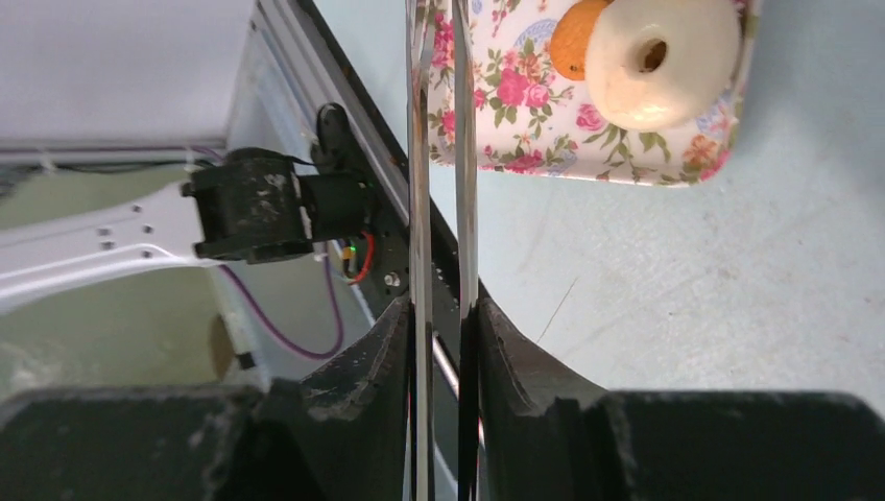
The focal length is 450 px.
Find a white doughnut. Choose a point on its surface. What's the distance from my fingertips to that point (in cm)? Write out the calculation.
Where the fingertips would meet: pixel (443, 305), depth ≈ 14.9 cm
White doughnut: pixel (646, 98), depth ≈ 20.8 cm
Ahead = object depth − fingertip depth = 20.8 − 14.9 = 5.9 cm
Right of the fingertips ≈ 9.4 cm
Down from the fingertips ≈ -8.9 cm
Total distance = √(ahead² + right² + down²) = √(5.9² + 9.4² + (-8.9)²) = 14.2 cm
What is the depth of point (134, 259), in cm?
32.7
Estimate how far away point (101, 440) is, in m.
0.03
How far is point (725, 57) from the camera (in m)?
0.19
